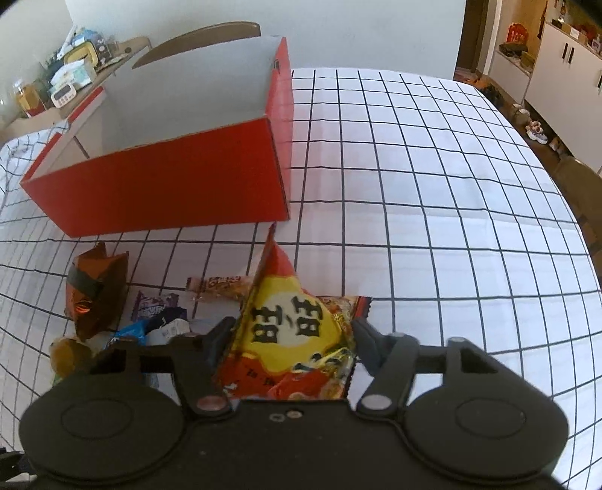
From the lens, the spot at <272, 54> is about 27.9 cm away.
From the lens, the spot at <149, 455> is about 3.7 cm away.
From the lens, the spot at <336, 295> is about 20.8 cm away.
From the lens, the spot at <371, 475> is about 3.7 cm away.
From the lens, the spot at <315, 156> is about 28.9 cm away.
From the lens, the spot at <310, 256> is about 22.7 cm away.
